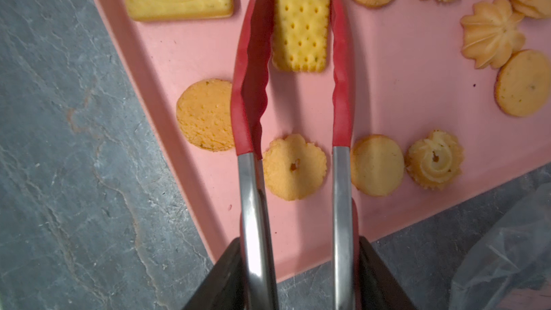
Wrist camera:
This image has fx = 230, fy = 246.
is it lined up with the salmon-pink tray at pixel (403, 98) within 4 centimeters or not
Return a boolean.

False

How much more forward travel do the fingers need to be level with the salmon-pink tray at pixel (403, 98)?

For the fingertips to be even with the salmon-pink tray at pixel (403, 98), the arm must advance 8.4 centimeters.

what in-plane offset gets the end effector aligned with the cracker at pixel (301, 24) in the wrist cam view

To face the cracker at pixel (301, 24) head-on, the hand should translate 0.1 centimeters to the left and 7.9 centimeters up.

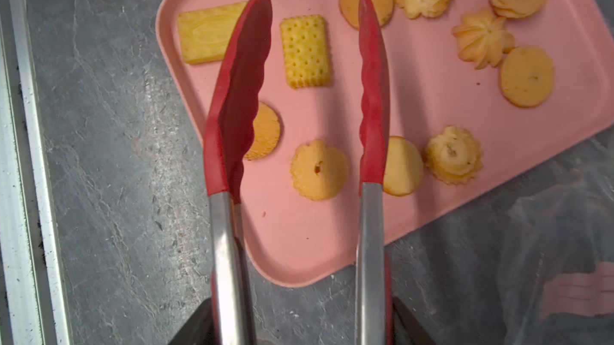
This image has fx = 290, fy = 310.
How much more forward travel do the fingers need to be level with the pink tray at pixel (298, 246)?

For the fingertips to be even with the pink tray at pixel (298, 246), the arm must advance 9.8 centimeters.

